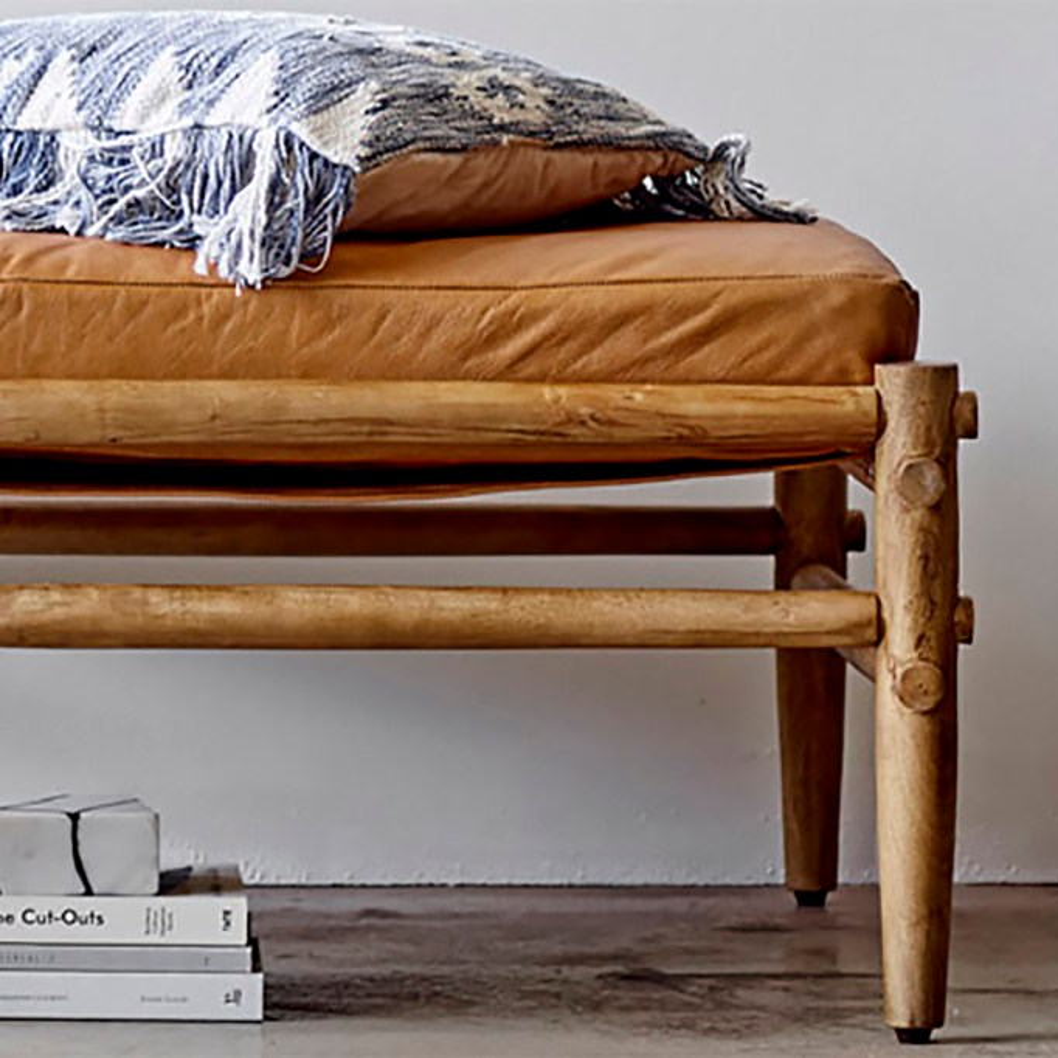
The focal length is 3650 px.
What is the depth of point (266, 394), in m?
2.028
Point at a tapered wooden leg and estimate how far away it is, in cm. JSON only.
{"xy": [919, 688], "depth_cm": 205.8}
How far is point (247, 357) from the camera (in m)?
2.035
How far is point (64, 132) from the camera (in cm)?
208.6
